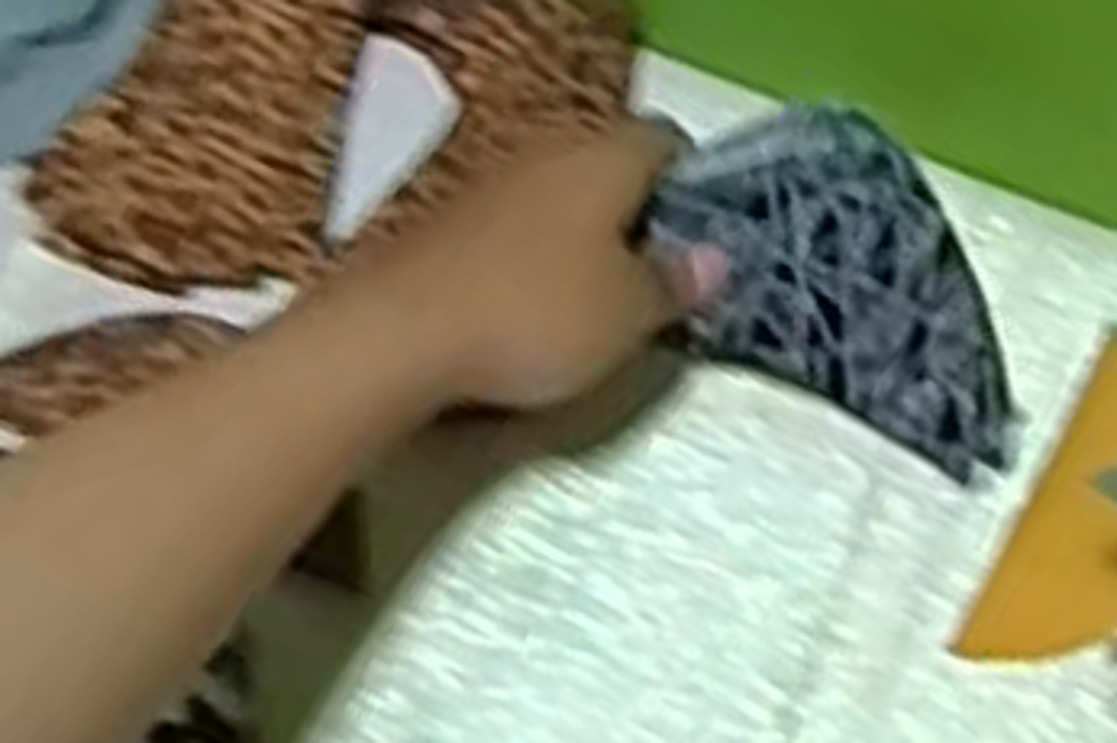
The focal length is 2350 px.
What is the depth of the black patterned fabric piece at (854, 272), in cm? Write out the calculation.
Edge pixels: (790, 105), (963, 487)
Actual size ≈ 11.5 cm
Size in the image = √((963 − 790)² + (487 − 105)²) = 419 px
Distance = focal length × actual size / size in the image = 2350 × 11.5 / 419 = 64.5 cm
